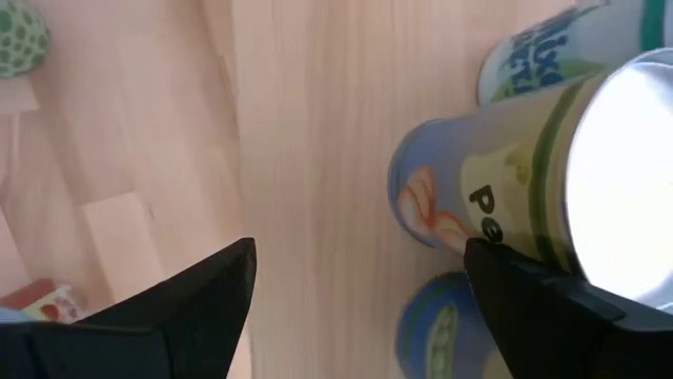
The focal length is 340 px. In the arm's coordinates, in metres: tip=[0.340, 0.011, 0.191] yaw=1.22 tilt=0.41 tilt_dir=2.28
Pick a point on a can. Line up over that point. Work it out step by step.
Can: pixel (594, 36)
Where the gripper would land: (332, 229)
Error right in the image ≈ 0.084 m
Error up in the image ≈ 0.074 m
Image right, in the arm's axes = (cos(yaw), sin(yaw)) = (cos(1.22), sin(1.22)) = (0.344, 0.939)
Image up, in the arm's axes = (-sin(yaw), cos(yaw)) = (-0.939, 0.344)
Move = error right × image right + error up × image up = 0.084 × (0.344, 0.939) + 0.074 × (-0.939, 0.344) = (-0.041, 0.104) m
New position = tip + move = (0.340, 0.011) + (-0.041, 0.104) = (0.299, 0.115) m
Length of the move = √((-0.041)² + 0.104²) = 0.112 m
Lined up already (within 0.02 m)? 0.112 ≥ 0.02, so no
